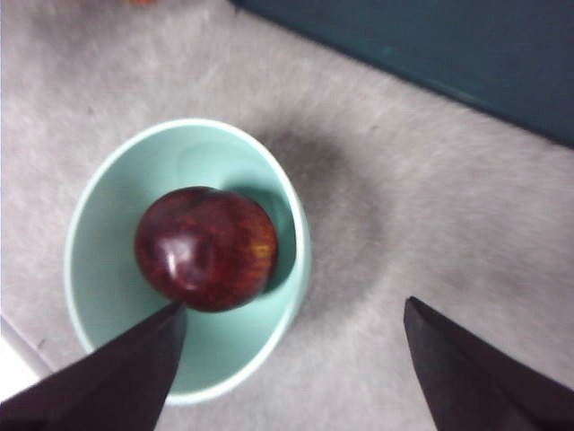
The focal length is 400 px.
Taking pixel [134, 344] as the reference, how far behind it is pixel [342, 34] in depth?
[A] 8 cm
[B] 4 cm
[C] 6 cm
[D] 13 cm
D
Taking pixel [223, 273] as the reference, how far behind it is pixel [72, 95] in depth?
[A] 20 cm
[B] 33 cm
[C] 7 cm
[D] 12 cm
D
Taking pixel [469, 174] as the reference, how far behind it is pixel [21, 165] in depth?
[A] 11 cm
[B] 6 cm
A
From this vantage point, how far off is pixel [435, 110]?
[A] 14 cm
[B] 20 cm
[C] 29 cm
B
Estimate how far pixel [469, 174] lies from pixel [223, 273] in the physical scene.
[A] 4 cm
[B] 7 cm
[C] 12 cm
C
